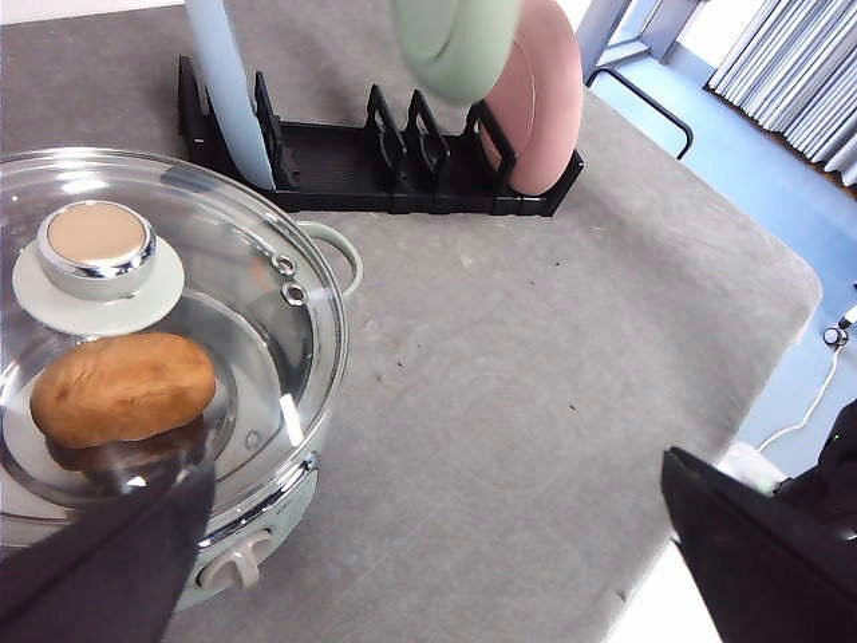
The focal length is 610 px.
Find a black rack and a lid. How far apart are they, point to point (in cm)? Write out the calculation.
Black rack: at (370, 168), depth ≈ 67.6 cm
Lid: at (260, 302), depth ≈ 42.7 cm
Difference across the image ≈ 16.3 cm
Depth difference = 67.6 - 42.7 = 24.9 cm
Straight-line distance = √(difference across the image² + depth difference²) = √(16.3² + 24.9²) = 29.8 cm
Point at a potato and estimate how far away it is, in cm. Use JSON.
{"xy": [129, 387], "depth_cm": 33.6}
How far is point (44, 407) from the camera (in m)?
0.327
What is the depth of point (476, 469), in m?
0.491
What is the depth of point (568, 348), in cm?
61.2
